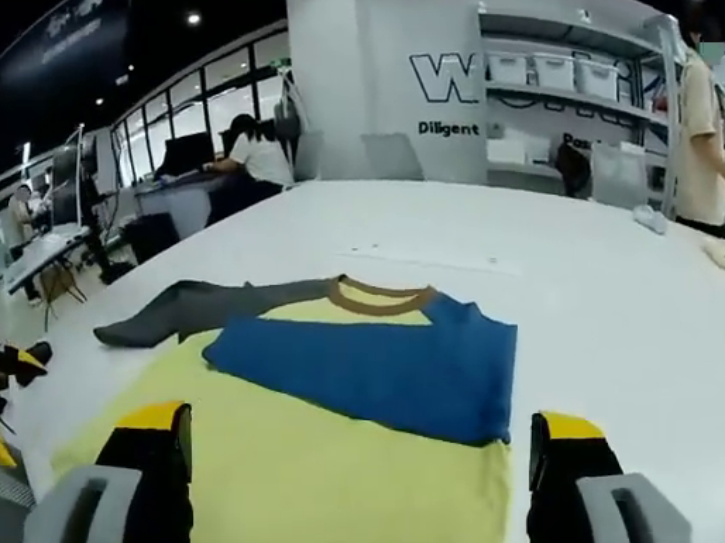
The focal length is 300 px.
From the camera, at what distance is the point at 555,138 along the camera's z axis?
1.912 m

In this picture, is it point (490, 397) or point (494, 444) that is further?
point (490, 397)

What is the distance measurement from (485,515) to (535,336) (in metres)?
0.199

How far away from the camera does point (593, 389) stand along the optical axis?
0.196 meters

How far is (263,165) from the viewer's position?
1846mm

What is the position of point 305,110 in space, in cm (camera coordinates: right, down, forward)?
(-48.0, -138.6, 225.6)

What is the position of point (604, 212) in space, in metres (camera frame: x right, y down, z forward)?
(0.722, -0.179, 0.656)

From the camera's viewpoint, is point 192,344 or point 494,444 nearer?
point 494,444

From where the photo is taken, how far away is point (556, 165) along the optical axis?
5.466 ft

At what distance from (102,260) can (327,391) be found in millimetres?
822

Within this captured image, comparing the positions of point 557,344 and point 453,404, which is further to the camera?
point 557,344

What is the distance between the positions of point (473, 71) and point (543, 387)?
8.473 feet

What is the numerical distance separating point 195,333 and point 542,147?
235.6 centimetres

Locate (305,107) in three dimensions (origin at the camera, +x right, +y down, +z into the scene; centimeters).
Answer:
(-48.0, -141.1, 224.7)

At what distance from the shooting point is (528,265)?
1.348ft

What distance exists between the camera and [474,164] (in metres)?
2.288

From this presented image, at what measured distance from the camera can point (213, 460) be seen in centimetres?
17.3

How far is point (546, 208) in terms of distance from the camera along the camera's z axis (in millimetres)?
681

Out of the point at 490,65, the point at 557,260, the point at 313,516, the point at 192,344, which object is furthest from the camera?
the point at 490,65

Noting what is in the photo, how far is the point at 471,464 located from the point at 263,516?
5.75 inches

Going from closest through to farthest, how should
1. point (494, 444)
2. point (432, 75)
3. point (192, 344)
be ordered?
point (494, 444), point (192, 344), point (432, 75)

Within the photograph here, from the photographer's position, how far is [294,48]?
2038 mm

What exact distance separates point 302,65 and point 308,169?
1.051m
